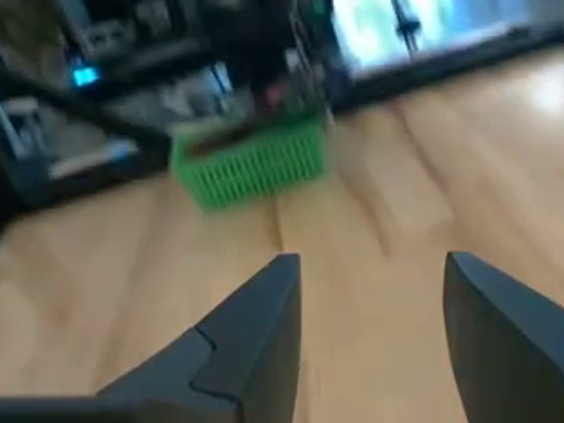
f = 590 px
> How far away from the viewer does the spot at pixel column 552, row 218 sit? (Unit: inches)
~15.6 in
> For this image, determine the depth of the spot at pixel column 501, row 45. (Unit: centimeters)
~71.8 cm
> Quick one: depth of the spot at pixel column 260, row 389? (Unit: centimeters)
~6.8 cm
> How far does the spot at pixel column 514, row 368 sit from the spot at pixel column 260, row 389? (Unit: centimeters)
~3.4 cm
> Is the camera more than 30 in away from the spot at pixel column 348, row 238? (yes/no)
no
